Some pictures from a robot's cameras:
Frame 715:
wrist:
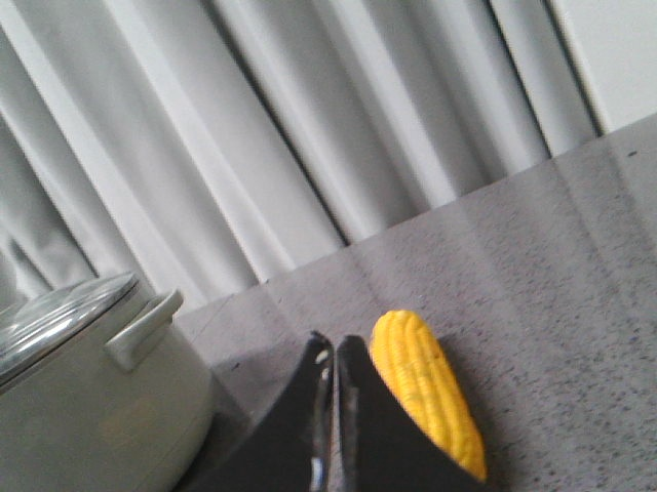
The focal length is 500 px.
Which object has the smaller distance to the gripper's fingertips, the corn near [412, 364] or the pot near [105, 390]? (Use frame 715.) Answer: the corn
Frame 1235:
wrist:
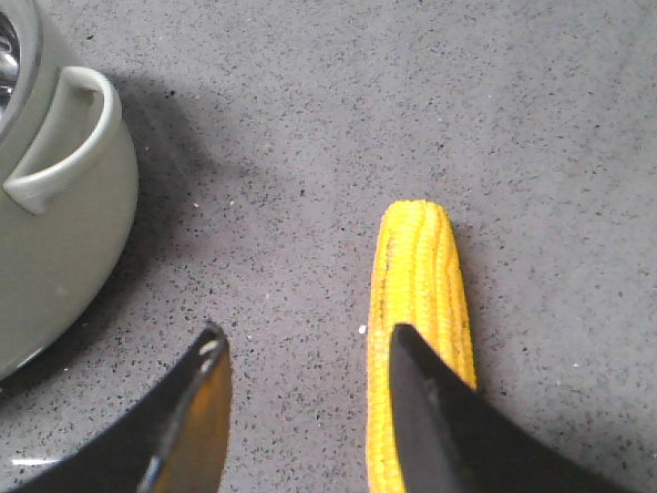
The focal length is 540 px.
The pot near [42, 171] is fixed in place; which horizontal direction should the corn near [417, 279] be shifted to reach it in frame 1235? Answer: left
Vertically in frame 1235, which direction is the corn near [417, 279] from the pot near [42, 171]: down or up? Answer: down
